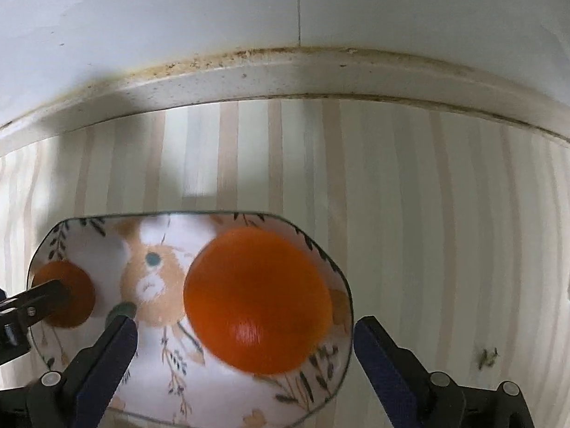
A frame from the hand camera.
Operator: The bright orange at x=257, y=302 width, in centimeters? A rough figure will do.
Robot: 8 cm.
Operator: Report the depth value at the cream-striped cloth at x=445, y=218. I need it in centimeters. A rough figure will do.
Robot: 18 cm.
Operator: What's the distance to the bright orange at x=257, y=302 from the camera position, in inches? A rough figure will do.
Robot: 5 in.
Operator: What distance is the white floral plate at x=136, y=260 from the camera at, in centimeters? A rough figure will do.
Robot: 21 cm.
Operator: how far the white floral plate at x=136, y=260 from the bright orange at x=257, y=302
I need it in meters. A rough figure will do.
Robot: 0.13 m.
